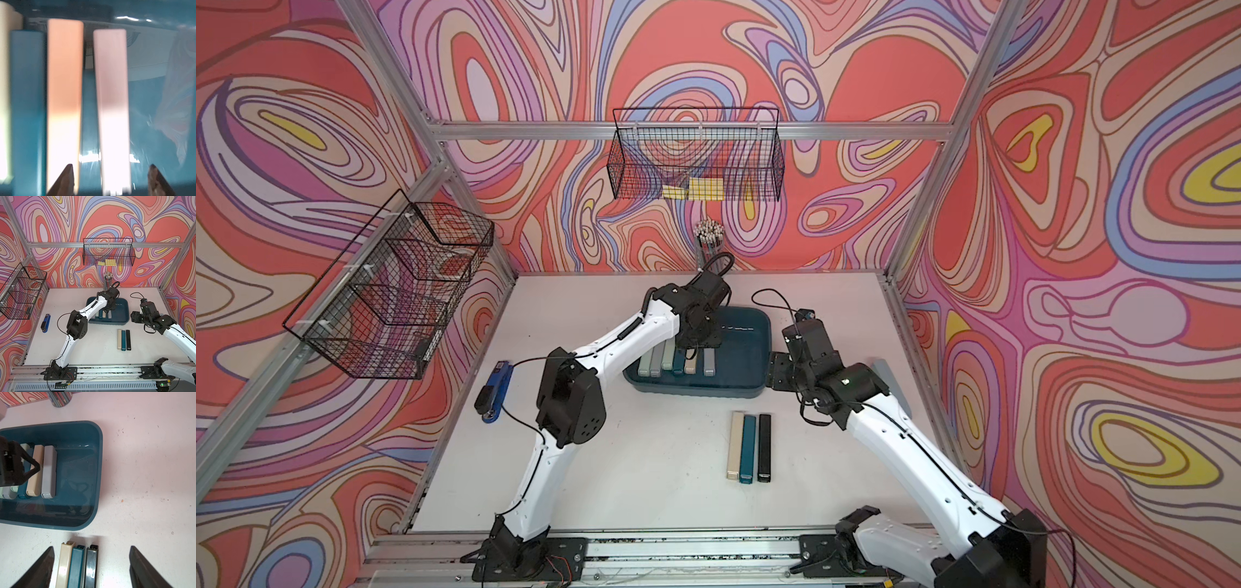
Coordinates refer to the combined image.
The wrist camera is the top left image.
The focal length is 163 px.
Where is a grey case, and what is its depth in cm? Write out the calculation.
Pixel: (111, 102)
Edge pixels: (97, 114), (128, 113)
Size in pixels = √((128 - 97)² + (114 - 113)²) = 31 px
True size ≈ 2.7 cm
Distance from the camera = focal length × true size / size in pixels = 163 × 2.7 / 31 = 14.2 cm
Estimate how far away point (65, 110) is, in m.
0.134
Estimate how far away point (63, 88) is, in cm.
13.2
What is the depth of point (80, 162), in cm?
17.7
